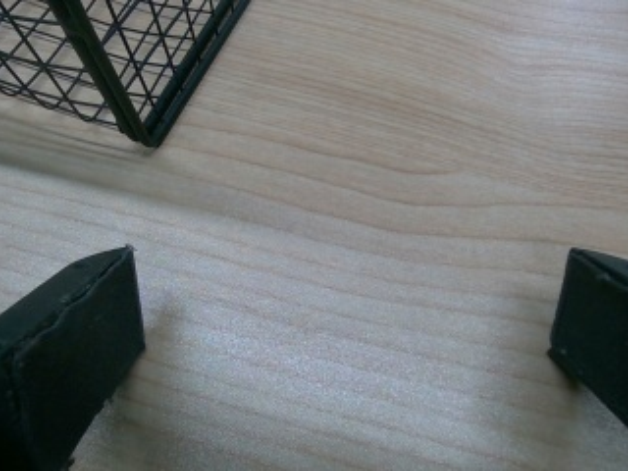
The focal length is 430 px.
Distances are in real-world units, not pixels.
The distance of pixel 544,405 from pixel 228,238 is about 0.081 m.
The distance between the lens and pixel 228,238 is 0.108 m.
Along the camera's viewing axis, pixel 572,356 is 0.081 m out.
As the crow flies, pixel 371,93 to pixel 161,395 is 0.101 m.
The estimated depth of pixel 473,61 from the camera is 0.137 m.
